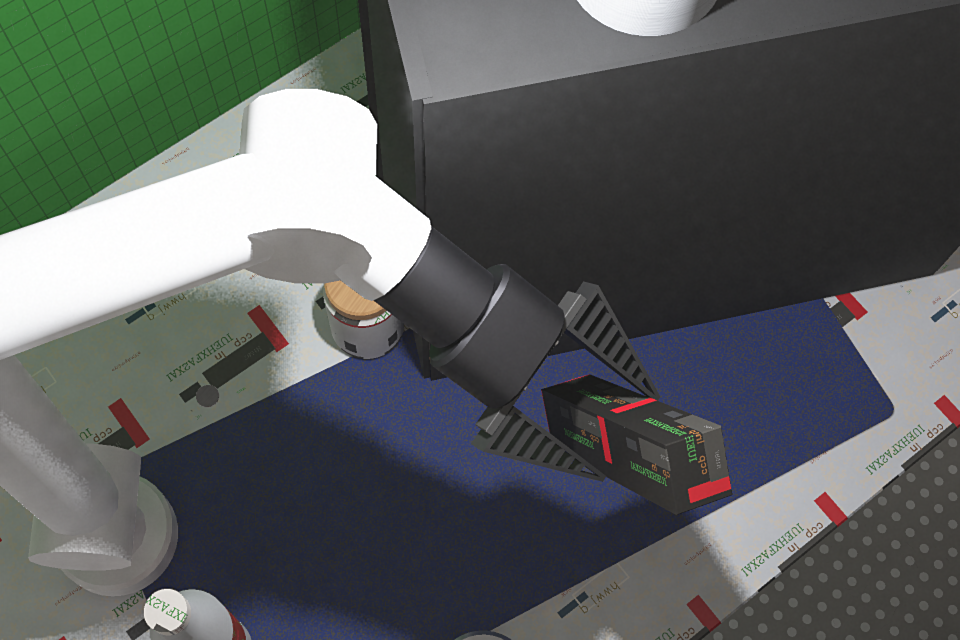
Prompt: Order the box at (x=640, y=442) and the spot at (x=593, y=511) by distance to the camera: which is closest?
Response: The box at (x=640, y=442) is in front.

Prompt: Order the bottle at (x=190, y=617) and the coin at (x=207, y=396) by distance to the camera: which is closest?
Response: The bottle is in front.

Prompt: Order the spot at (x=603, y=191) and the spot at (x=141, y=315) by distance to the camera: which is closest?
Response: The spot at (x=603, y=191) is in front.

Prompt: What depth does the camera see the spot at (x=926, y=271) at? A rough figure will do.
Response: It's about 1269 mm away.

Prompt: Check whether the distance from the camera to the spot at (x=743, y=305) is below 600 mm.
Response: no

Prompt: Camera distance of the spot at (x=332, y=287)? A rough figure will do.
Response: It's about 1141 mm away.

